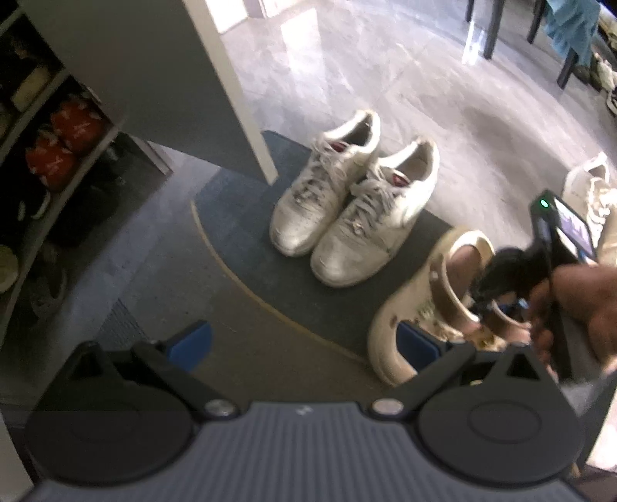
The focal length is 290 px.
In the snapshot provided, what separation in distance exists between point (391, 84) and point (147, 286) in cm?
73.7

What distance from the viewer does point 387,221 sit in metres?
0.404

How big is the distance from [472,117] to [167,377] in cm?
75.7

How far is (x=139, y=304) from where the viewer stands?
0.497 metres

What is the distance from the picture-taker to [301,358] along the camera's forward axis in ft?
1.349

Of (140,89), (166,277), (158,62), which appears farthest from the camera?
(166,277)

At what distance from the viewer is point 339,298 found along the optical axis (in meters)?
0.439

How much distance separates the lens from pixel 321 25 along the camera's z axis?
2.597 ft

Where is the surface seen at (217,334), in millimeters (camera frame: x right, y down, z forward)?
(-140, 128, 449)

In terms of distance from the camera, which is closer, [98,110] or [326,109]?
[98,110]

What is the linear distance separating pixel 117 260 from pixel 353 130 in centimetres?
55.0

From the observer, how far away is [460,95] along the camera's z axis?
585mm

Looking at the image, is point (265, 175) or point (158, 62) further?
point (265, 175)

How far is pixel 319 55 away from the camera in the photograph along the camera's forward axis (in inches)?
28.15

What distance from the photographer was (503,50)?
0.647m

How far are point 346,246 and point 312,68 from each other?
581 mm

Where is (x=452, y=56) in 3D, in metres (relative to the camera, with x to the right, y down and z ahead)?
(0.462, -0.617, 0.648)

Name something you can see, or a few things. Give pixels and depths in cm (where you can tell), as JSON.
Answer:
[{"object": "open cabinet panel", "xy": [173, 77], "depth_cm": 20.7}, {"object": "shoe rack", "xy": [81, 172], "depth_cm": 41.2}, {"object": "clogs", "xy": [408, 309]}, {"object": "mat", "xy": [239, 216], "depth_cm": 51.8}]
